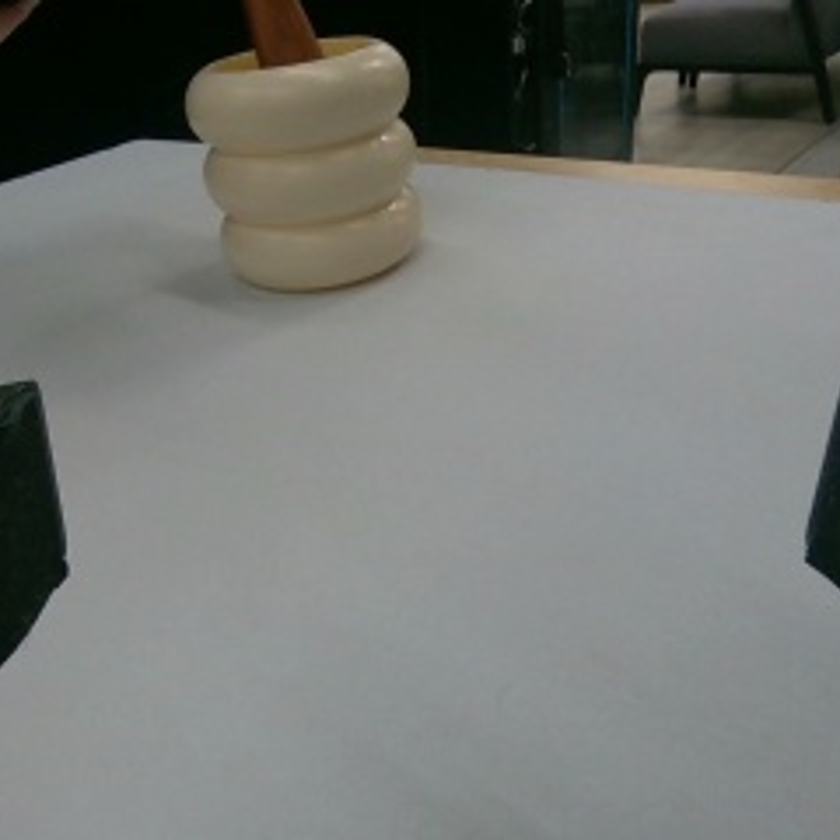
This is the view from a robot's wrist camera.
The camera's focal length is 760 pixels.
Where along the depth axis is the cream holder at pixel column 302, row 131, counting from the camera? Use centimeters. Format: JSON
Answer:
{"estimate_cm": 32}
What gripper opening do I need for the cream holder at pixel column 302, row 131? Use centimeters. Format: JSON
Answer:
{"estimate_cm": 10}
